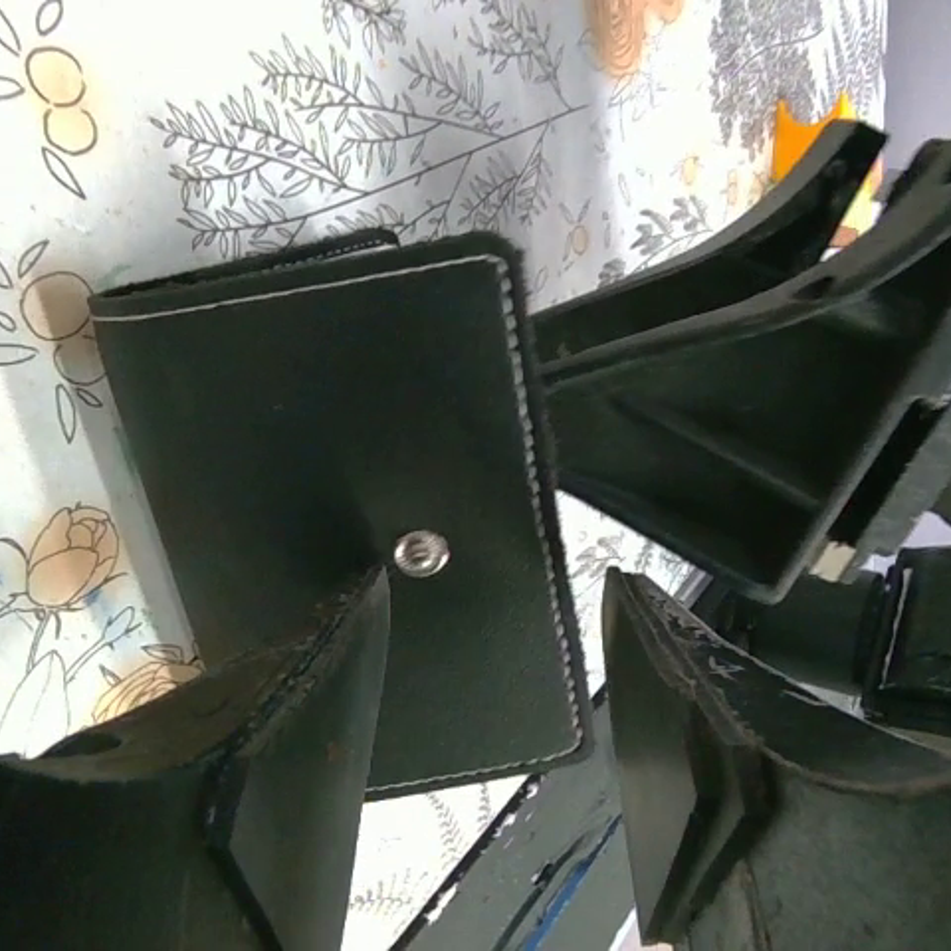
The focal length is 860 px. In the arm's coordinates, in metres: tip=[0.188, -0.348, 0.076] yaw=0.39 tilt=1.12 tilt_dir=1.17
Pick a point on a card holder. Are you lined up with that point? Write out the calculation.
Card holder: at (323, 365)
Spot straight below the gripper: (478, 587)
Error right in the image ~ -0.021 m
Error up in the image ~ 0.039 m
Image right, in the arm's axes = (cos(yaw), sin(yaw)) = (cos(0.39), sin(0.39)) = (0.925, 0.380)
Image up, in the arm's axes = (-sin(yaw), cos(yaw)) = (-0.380, 0.925)
Move = error right * image right + error up * image up = -0.021 * (0.925, 0.380) + 0.039 * (-0.380, 0.925) = (-0.034, 0.028) m
New position = tip + move = (0.188, -0.348) + (-0.034, 0.028) = (0.154, -0.320) m
Length of the move = sqrt((-0.034)**2 + 0.028**2) = 0.044 m
Lined up (within 0.02 m)? 0.044 >= 0.02, so no
